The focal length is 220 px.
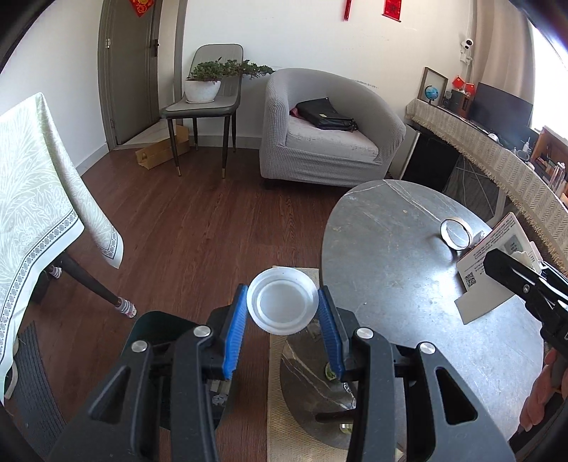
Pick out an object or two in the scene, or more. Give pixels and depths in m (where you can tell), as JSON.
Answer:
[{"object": "round marble table", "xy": [390, 269], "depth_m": 0.211}, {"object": "clear plastic lid", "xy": [283, 305]}, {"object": "box", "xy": [480, 265]}]

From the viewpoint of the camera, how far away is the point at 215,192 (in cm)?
114.1

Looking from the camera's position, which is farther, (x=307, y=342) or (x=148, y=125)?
(x=148, y=125)

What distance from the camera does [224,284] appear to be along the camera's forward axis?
2.475ft

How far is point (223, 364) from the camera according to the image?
0.218ft

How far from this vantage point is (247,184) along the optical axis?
4.029ft

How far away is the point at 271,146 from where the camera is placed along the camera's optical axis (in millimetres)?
956

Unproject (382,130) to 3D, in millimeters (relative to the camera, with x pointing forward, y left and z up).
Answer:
(945, -519, 541)

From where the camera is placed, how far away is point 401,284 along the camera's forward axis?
0.653 feet

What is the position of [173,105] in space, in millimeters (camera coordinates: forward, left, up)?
(1005, 641, 770)

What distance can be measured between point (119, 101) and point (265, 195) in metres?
1.82

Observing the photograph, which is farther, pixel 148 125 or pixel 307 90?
pixel 148 125

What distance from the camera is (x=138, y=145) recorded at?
156.5 centimetres

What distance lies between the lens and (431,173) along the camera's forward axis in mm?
1352

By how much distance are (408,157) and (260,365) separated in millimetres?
1563

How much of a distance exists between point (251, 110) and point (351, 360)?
1.61m

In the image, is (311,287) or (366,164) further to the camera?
(366,164)

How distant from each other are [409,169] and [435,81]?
0.81 metres
